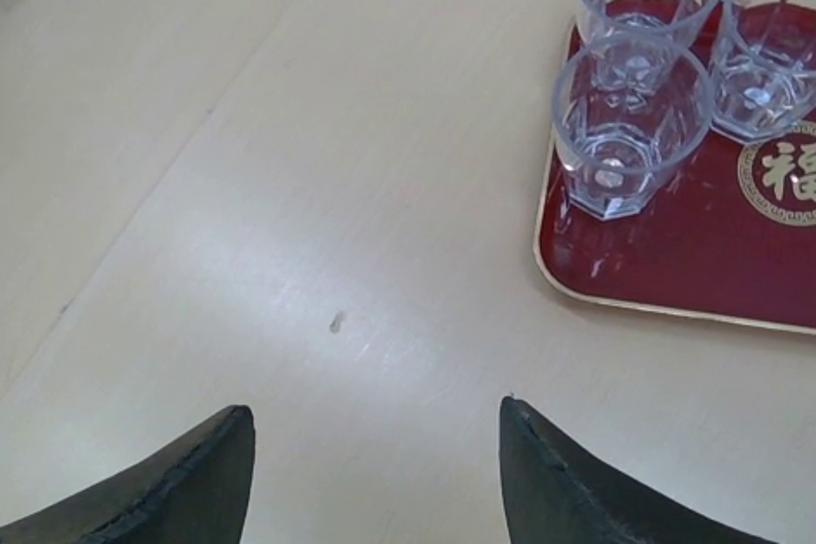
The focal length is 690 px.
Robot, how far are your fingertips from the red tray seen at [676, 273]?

22.8 cm

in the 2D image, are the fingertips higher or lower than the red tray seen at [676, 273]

lower

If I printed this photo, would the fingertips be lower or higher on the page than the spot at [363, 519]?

higher

